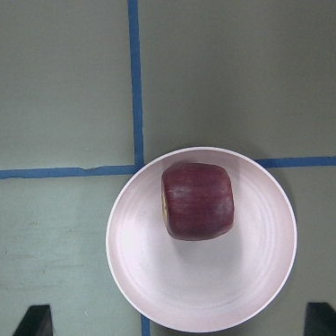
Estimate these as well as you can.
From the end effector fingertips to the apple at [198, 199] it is 23.1 centimetres.
